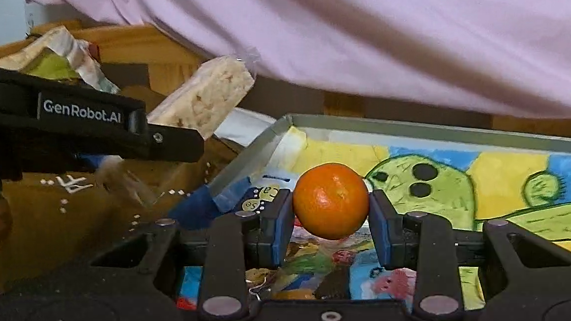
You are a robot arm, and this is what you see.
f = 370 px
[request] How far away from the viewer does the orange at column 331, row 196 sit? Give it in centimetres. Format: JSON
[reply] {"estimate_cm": 13.3}
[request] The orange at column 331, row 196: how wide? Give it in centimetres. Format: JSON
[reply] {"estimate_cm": 2.8}
